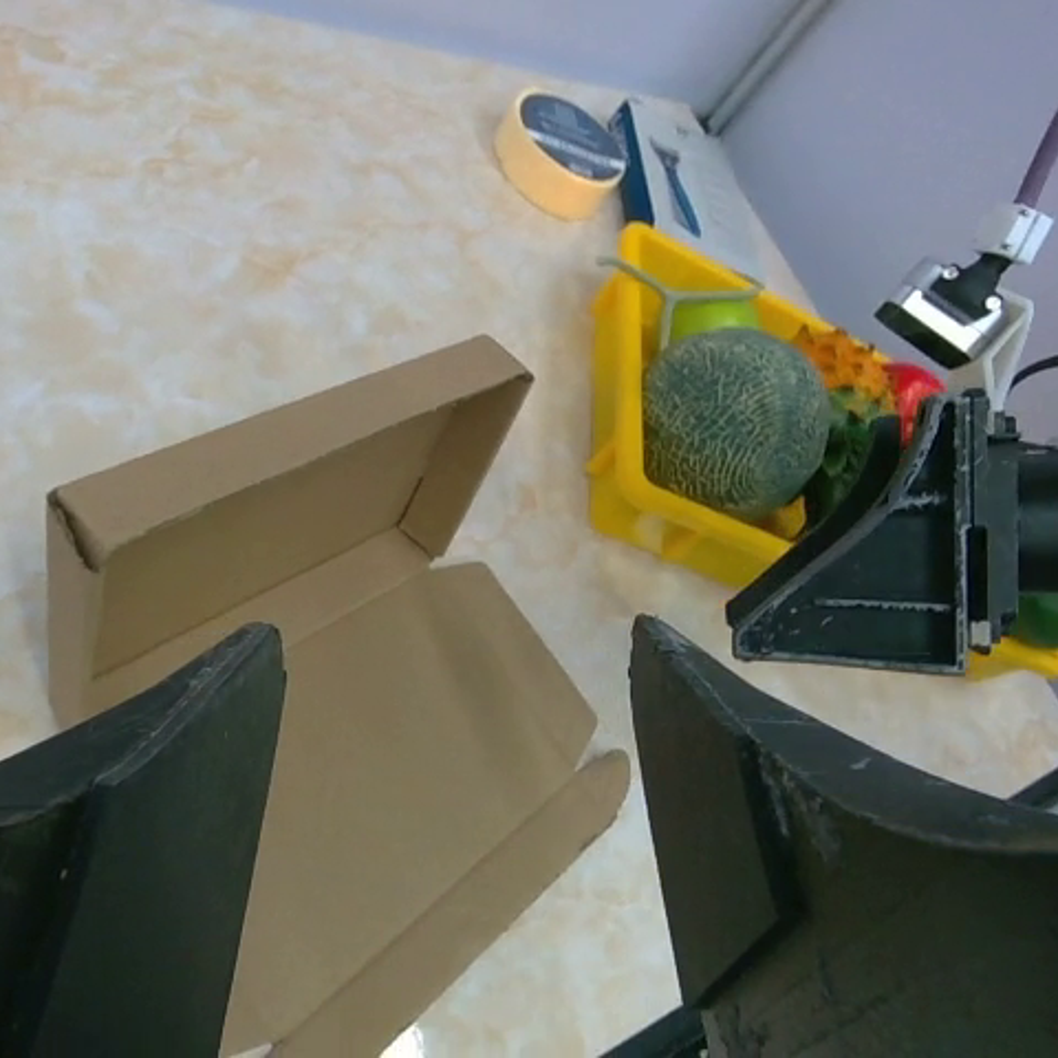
Which has the larger distance to the camera, the tape roll or the cardboard?
I'd go with the tape roll.

Width across the tape roll, please. [inches]
About 3.9 inches.

